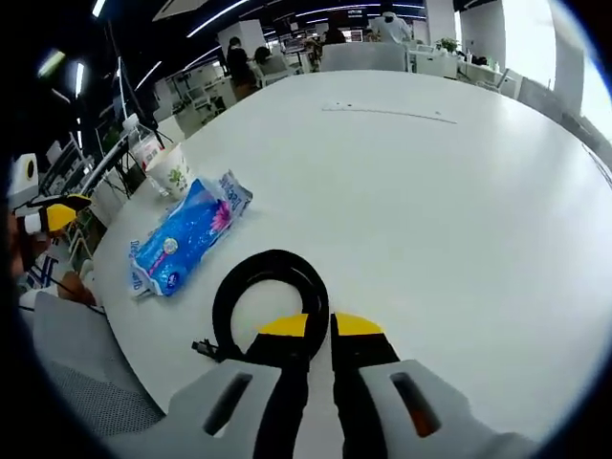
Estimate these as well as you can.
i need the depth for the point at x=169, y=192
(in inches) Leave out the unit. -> 10.6
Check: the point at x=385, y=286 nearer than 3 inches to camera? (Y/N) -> N
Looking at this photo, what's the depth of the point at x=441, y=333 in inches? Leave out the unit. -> 4.3
